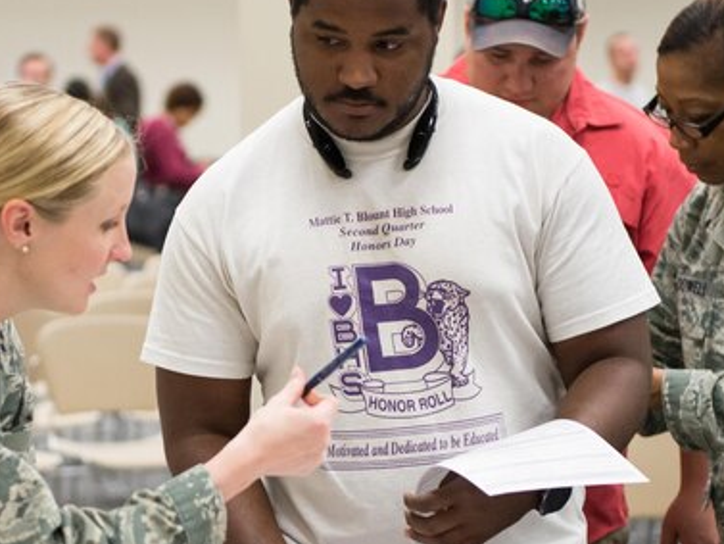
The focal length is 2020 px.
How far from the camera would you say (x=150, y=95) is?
16.2 metres

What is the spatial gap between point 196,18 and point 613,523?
13.5 m

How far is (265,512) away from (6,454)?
555mm

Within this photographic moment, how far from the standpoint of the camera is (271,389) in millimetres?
2457

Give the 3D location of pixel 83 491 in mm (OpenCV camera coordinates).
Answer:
(-1106, 869, 7969)

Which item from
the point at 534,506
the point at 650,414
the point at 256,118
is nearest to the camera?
the point at 534,506

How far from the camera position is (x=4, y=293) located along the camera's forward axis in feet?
6.67

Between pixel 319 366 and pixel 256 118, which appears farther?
pixel 256 118

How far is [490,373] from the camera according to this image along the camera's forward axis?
2363 millimetres

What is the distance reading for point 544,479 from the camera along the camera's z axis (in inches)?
82.9

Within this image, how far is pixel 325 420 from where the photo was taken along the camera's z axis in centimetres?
204

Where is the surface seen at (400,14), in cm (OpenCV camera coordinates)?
(4, -29, 228)

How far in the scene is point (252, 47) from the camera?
4380mm

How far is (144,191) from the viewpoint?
37.3 feet

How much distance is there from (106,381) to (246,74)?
7.72ft

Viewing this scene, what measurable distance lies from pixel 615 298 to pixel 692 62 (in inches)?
20.4

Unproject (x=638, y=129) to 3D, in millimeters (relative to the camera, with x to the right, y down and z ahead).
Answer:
(454, -233, 3384)

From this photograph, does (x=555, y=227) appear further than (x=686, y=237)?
No

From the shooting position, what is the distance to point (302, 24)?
2318 mm

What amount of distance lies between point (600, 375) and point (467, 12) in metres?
1.10

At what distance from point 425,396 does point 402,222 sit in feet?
0.67

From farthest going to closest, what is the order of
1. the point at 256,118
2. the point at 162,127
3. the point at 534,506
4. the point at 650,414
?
the point at 162,127
the point at 256,118
the point at 650,414
the point at 534,506

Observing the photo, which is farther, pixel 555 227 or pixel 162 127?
pixel 162 127
